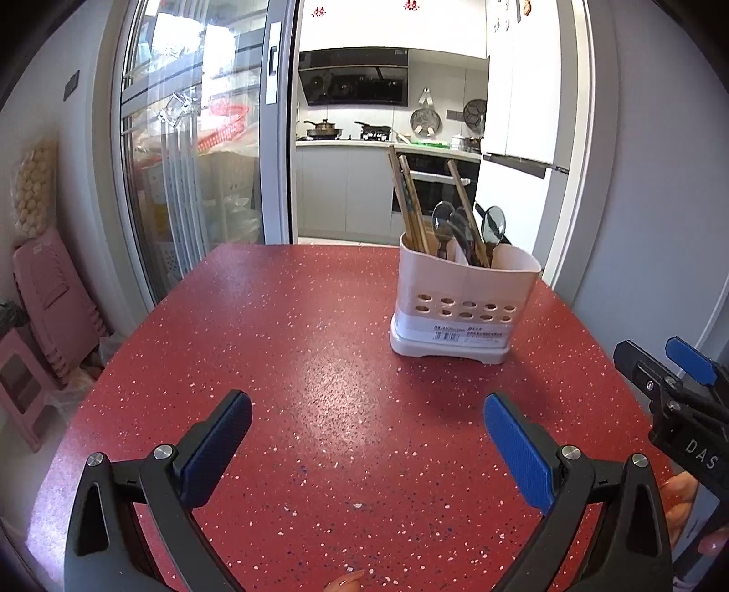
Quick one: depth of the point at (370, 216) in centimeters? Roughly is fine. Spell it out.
two hundred centimetres
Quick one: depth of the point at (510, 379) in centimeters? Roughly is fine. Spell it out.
thirty centimetres
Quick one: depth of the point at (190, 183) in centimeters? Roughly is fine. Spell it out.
sixty-one centimetres
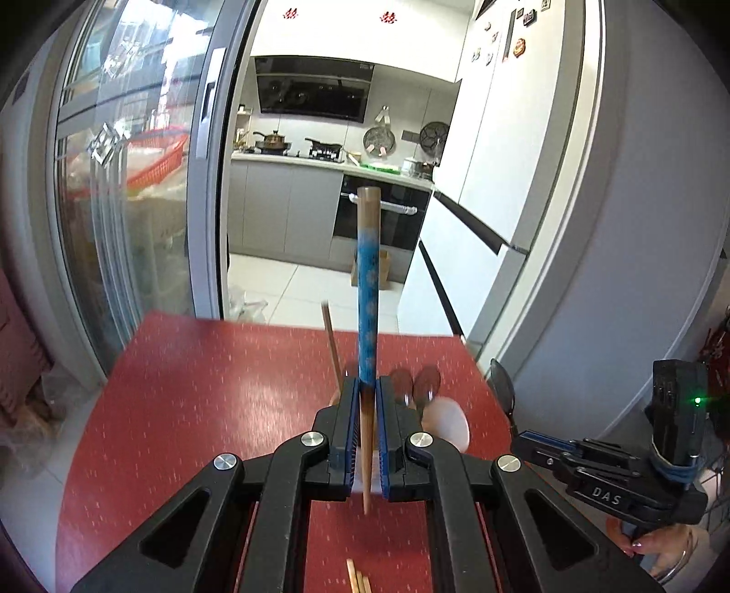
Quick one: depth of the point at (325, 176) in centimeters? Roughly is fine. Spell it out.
one hundred seventy centimetres
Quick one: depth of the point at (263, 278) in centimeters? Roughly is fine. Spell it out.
one hundred eighty centimetres
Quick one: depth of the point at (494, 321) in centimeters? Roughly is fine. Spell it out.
sixty-seven centimetres
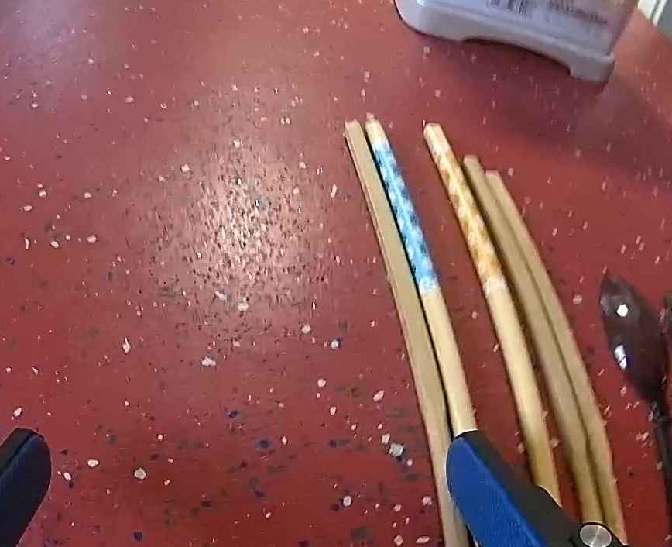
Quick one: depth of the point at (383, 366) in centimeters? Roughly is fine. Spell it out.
fourteen centimetres
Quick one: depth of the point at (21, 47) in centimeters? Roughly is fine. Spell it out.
twenty-two centimetres
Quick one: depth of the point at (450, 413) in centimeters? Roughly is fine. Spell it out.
thirteen centimetres
